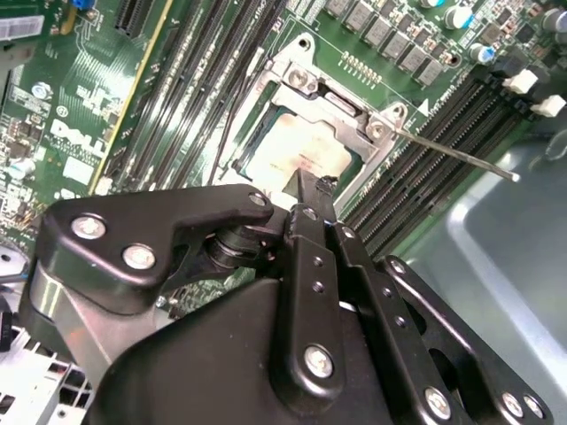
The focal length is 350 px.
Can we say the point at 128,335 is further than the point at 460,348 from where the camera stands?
No

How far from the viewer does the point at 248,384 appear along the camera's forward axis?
0.06m

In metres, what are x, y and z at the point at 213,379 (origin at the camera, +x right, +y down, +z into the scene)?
(-0.011, 0.028, 0.058)

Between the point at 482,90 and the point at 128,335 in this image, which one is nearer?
the point at 128,335

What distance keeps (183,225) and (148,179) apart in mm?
111

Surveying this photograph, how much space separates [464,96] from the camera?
16.4cm

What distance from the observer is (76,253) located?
6.3cm

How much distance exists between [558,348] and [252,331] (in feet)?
0.40

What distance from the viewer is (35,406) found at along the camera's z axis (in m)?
0.21

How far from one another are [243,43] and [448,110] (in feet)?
0.33

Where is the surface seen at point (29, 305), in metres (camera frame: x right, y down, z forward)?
(-0.054, 0.020, 0.074)

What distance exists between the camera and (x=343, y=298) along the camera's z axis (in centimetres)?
10.2

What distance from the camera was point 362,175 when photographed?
187 mm

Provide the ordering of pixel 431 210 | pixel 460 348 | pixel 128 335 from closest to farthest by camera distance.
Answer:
1. pixel 128 335
2. pixel 460 348
3. pixel 431 210

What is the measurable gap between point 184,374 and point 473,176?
0.19 meters

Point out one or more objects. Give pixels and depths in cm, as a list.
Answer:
- cpu cover (345, 110): 16.5 cm
- thin locking lever (461, 157): 12.9 cm

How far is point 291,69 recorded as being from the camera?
156 millimetres

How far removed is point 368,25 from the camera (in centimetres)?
14.9
